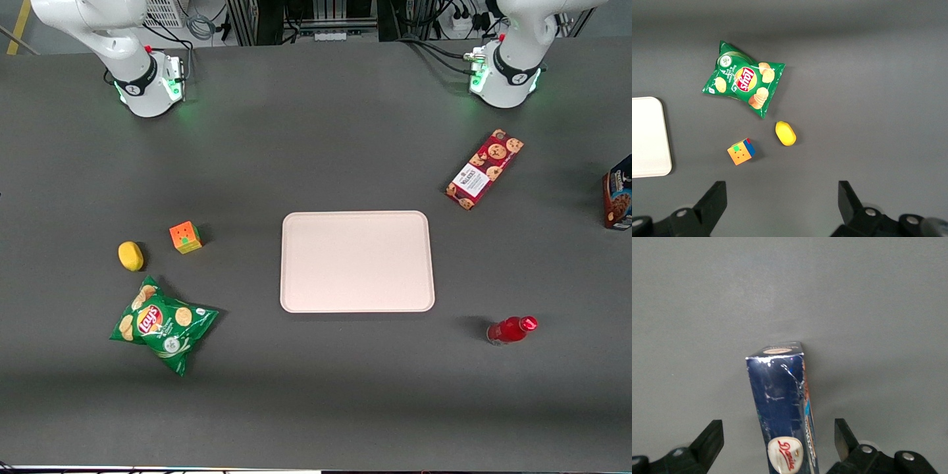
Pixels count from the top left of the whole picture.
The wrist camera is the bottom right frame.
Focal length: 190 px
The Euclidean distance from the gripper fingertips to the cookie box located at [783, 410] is 3.0 centimetres.
